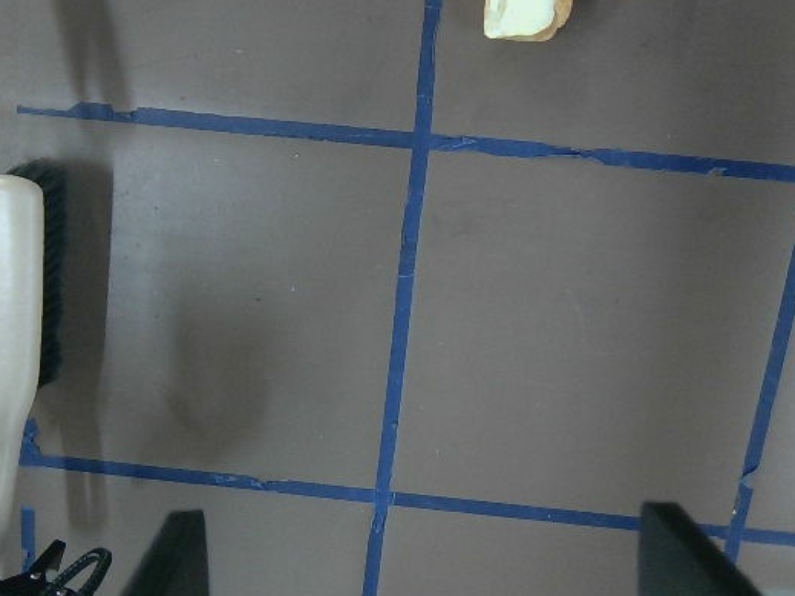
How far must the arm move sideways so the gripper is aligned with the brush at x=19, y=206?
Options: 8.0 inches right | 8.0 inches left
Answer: 8.0 inches left
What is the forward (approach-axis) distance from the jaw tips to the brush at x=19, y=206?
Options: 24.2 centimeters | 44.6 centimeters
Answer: 24.2 centimeters
